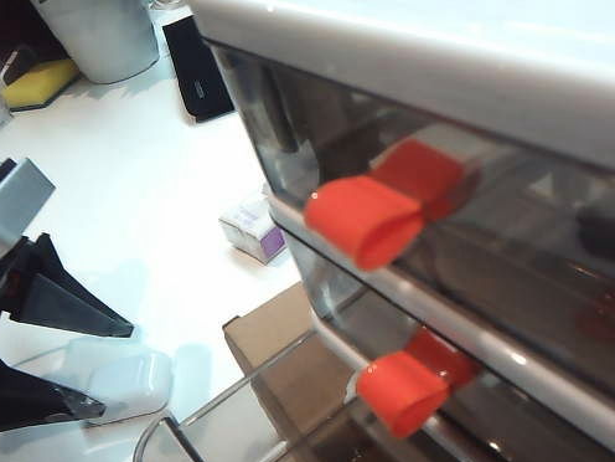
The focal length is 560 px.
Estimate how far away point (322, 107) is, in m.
0.101
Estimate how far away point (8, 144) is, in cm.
77.3
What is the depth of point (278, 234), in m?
0.447
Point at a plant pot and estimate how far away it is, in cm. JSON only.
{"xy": [101, 24], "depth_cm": 79.2}
